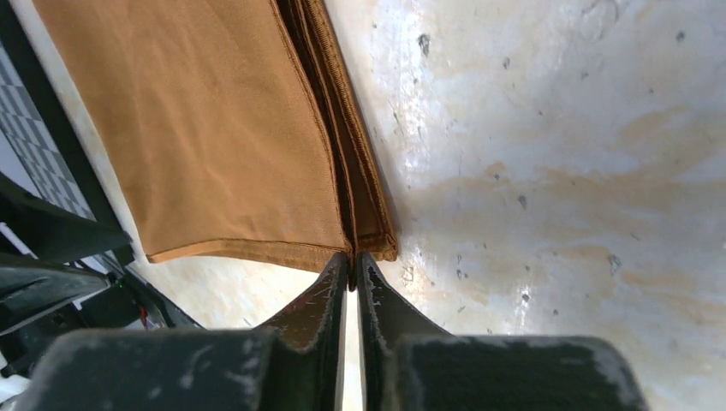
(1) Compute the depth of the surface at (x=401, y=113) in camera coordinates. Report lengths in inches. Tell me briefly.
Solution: Close to 5.0 in.
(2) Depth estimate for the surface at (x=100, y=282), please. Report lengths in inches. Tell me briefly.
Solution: Its depth is about 11.0 in.
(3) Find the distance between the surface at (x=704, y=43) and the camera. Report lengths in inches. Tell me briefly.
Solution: Depth: 2.9 in.
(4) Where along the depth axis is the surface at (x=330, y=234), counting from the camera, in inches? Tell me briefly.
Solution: Its depth is about 6.9 in.
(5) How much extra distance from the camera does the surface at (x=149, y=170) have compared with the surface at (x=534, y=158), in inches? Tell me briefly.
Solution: Depth difference is 6.7 in.
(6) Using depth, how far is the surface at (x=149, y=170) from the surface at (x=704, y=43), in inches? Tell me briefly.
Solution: Roughly 12.1 in.
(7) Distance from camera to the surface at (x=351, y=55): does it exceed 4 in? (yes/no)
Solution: Yes
